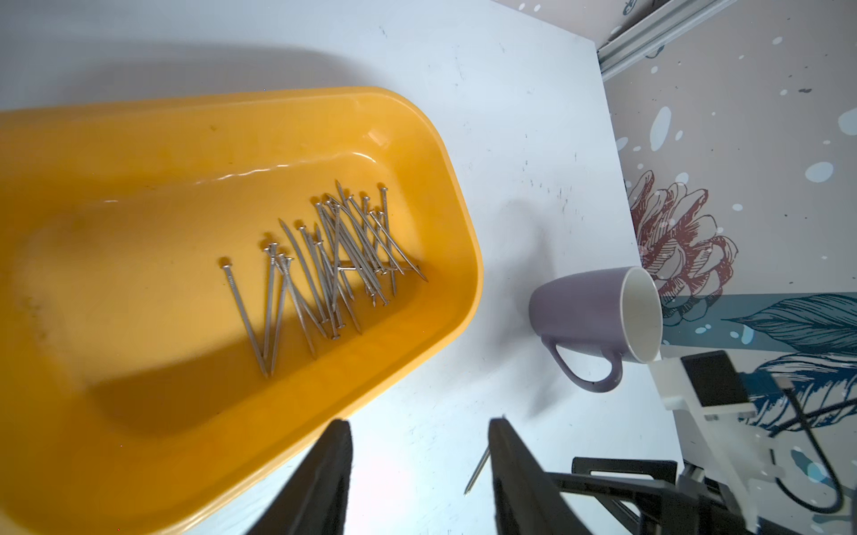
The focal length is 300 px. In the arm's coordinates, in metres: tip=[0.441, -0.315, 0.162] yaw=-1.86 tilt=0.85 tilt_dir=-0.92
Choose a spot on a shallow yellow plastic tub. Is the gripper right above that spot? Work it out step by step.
Shallow yellow plastic tub: at (147, 422)
Where the gripper would land: (321, 376)
Gap right in the image ~ -0.086 m
Gap up in the image ~ -0.018 m
Image right, in the arm's axes = (cos(yaw), sin(yaw)) = (cos(-1.86), sin(-1.86)) = (-0.285, -0.958)
Image up, in the arm's axes = (-sin(yaw), cos(yaw)) = (0.958, -0.285)
Move = gap right * image right + gap up * image up = -0.086 * (-0.285, -0.958) + (-0.018) * (0.958, -0.285) = (0.007, 0.088) m
New position = tip + move = (0.441, -0.315) + (0.007, 0.088) = (0.448, -0.227) m
Length of the move = sqrt(0.007**2 + 0.088**2) = 0.088 m
Lined up (within 0.02 m)? 0.088 >= 0.02, so no
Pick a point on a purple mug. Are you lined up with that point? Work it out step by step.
Purple mug: at (593, 310)
Where the gripper would land: (321, 376)
Gap right in the image ~ 0.231 m
Gap up in the image ~ 0.040 m
Image right, in the arm's axes = (cos(yaw), sin(yaw)) = (cos(-1.86), sin(-1.86)) = (-0.285, -0.958)
Image up, in the arm's axes = (-sin(yaw), cos(yaw)) = (0.958, -0.285)
Move = gap right * image right + gap up * image up = 0.231 * (-0.285, -0.958) + 0.040 * (0.958, -0.285) = (-0.028, -0.233) m
New position = tip + move = (0.441, -0.315) + (-0.028, -0.233) = (0.413, -0.548) m
Length of the move = sqrt((-0.028)**2 + (-0.233)**2) = 0.235 m
Lined up (within 0.02 m)? 0.235 >= 0.02, so no
